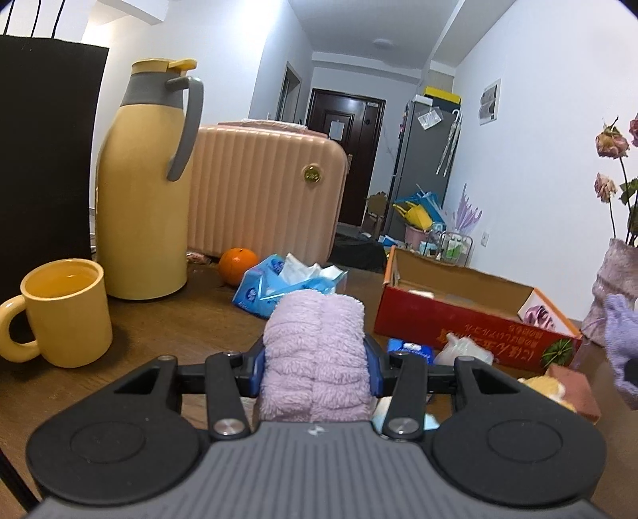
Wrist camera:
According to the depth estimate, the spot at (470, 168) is 213.2 cm from the camera.
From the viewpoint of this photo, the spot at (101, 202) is 28.7 cm away.
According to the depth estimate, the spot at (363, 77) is 390.8 cm from the camera.
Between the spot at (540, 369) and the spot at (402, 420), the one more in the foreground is the spot at (402, 420).
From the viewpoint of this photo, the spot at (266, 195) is 45.4 cm away.
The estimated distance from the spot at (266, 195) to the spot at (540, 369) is 50.0 cm.
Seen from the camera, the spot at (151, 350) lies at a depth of 26.3 cm.
